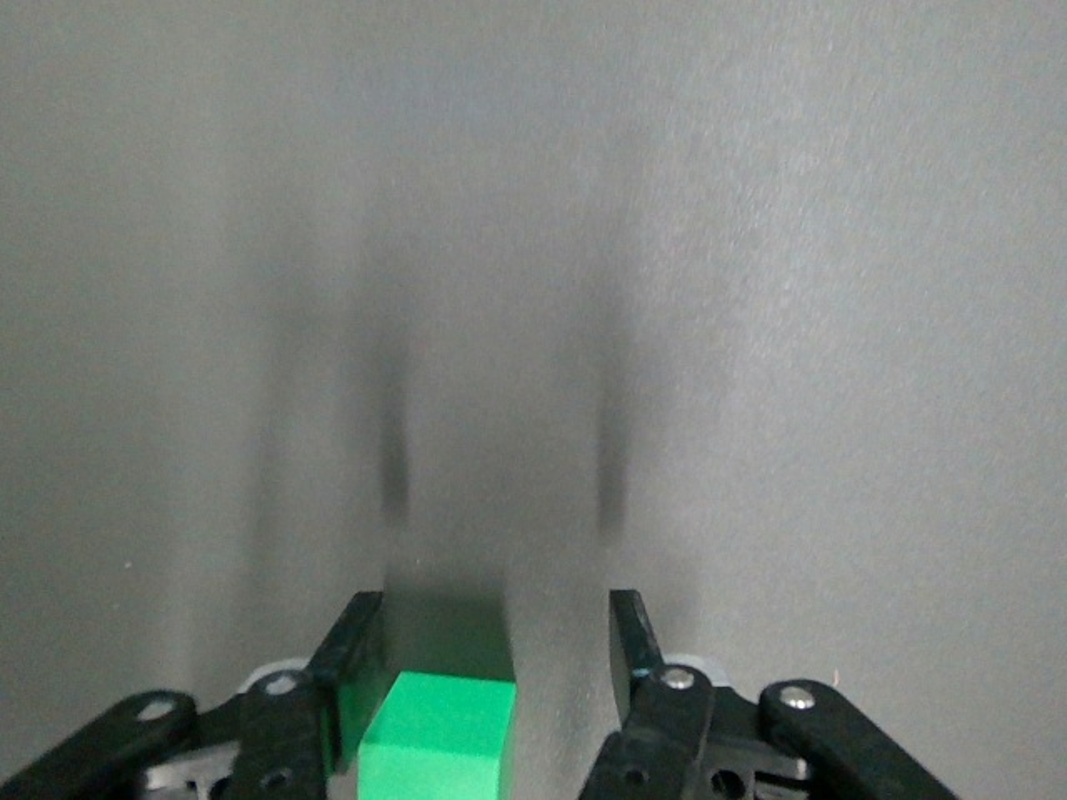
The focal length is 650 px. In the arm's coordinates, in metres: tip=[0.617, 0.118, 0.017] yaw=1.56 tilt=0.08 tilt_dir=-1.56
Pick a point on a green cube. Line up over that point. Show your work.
Green cube: at (435, 737)
Where the gripper would land: (509, 615)
Error right in the picture ≈ -0.015 m
Error up in the picture ≈ -0.019 m
Picture right, in the arm's axes = (cos(yaw), sin(yaw)) = (cos(1.56), sin(1.56)) = (0.011, 1.000)
Picture up, in the arm's axes = (-sin(yaw), cos(yaw)) = (-1.000, 0.011)
Move = error right × picture right + error up × picture up = -0.015 × (0.011, 1.000) + (-0.019) × (-1.000, 0.011) = (0.019, -0.015) m
Goal = tip + move = (0.617, 0.118) + (0.019, -0.015) = (0.636, 0.103) m
Length of the move = √(0.019² + (-0.015)²) = 0.024 m
Lined up before moving (within 0.02 m)? 0.024 ≥ 0.02, so no
